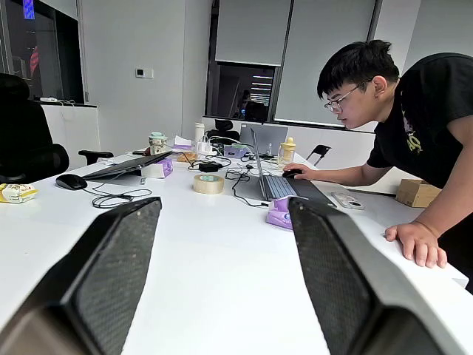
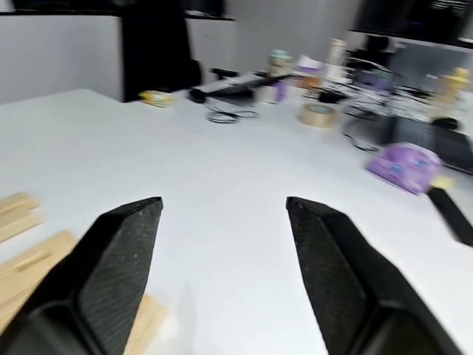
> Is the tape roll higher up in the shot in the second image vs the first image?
yes
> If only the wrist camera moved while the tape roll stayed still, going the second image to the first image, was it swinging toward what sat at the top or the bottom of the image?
the top
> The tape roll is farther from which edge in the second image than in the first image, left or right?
left
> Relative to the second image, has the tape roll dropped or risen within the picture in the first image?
dropped
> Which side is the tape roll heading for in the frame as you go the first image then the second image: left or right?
right
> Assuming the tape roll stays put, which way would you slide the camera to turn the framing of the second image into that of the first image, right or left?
right
